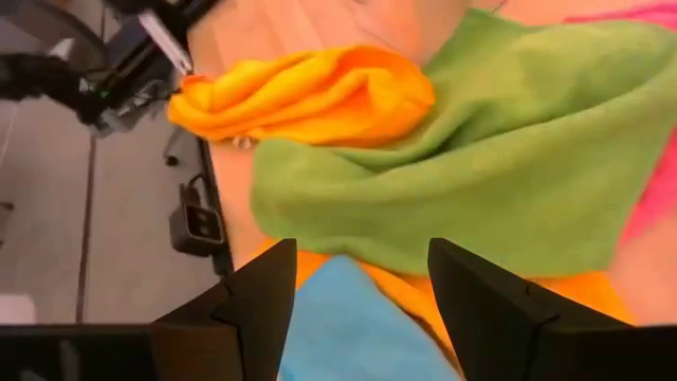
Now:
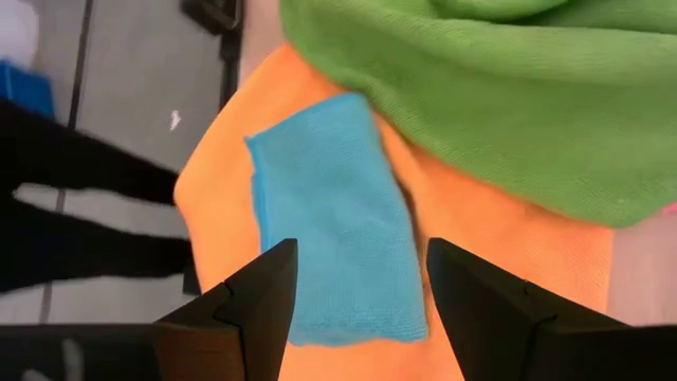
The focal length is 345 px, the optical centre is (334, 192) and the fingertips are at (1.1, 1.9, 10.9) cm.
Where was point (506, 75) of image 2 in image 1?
[442, 193]
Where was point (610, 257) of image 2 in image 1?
[617, 292]
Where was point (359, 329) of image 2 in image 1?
out of view
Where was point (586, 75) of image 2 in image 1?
[494, 170]
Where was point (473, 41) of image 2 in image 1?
[406, 180]
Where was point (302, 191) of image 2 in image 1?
[320, 349]
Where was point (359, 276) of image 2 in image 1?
out of view
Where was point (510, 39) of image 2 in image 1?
[430, 168]
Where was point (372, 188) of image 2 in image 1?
[387, 328]
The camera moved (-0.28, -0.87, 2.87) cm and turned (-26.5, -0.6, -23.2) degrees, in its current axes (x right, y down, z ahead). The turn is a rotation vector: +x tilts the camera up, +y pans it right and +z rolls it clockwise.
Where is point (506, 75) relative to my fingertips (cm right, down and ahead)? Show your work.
Match in image 1: (442, 193)
Lens distortion: small
Corrected for the turn = (442, 193) rotated by (26.5, 0.6, 23.2) degrees = (479, 76)
Parallax in x = 479 − 506 = -27 px
Pixels from centre = 479 − 334 = 145 px
Depth = (focal length × move right − pixels from centre × move ahead) ÷ parallax = (345 × (-0.28) − 145 × 2.87) ÷ (-27) = (-96.6 − 416.15) ÷ (-27) = -512.75 ÷ (-27) = 19.0 cm
Right of the camera = (x − centre x) × depth ÷ focal length = (506 − 334) × 19.0 ÷ 345 = 9.5 cm
Down from the camera = (y − centre y) × depth ÷ focal length = (75 − 192) × 19.0 ÷ 345 = -6.4 cm
From the fingertips = (right, down, depth) − fingertips = (9.5, -6.4, 19.0) − (1.1, 1.9, 10.9) = (8.4, -8.3, 8.1) cm
Between the fingers? no
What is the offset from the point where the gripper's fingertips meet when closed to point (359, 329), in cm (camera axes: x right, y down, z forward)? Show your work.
Match in image 1: out of view, so can't triangulate
Estimated depth ≈ 21.0 cm
Right of the camera = (x − centre x) × depth ÷ focal length = (359 − 334) × 21.0 ÷ 345 = 1.5 cm
Down from the camera = (y − centre y) × depth ÷ focal length = (329 − 192) × 21.0 ÷ 345 = 8.3 cm
From the fingertips = (right, down, depth) − fingertips = (1.5, 8.3, 21.0) − (1.1, 1.9, 10.9) = (0.4, 6.4, 10.1) cm
Between the fingers? no
